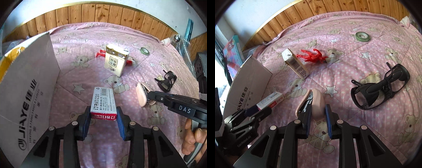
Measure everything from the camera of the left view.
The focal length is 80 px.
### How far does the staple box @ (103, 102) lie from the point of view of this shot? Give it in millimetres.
120 millimetres.

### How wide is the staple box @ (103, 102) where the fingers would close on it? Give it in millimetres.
36 millimetres.

